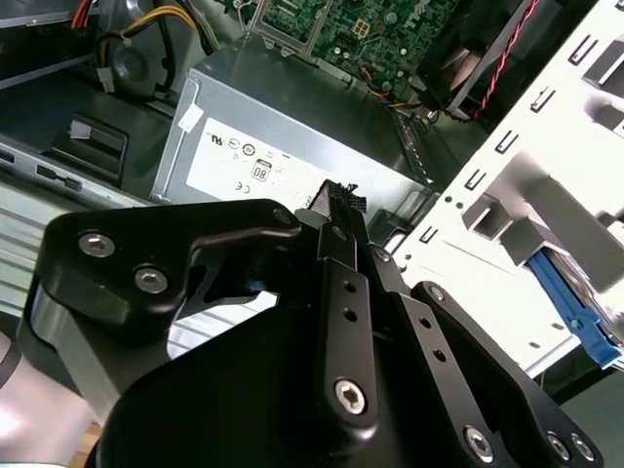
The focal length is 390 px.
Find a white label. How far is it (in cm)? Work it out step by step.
Location: (193, 112)
Endpoints: (183, 129), (198, 107)
Span in pixels = √((198 - 183)² + (129 - 107)²) = 27 px
Physical span ≈ 1.4 cm
Depth = focal length · physical span / span in pixels = 390 · 1.4 / 27 = 20.2 cm
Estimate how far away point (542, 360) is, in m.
0.509
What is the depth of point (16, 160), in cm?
20.3
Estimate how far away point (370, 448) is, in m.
0.064
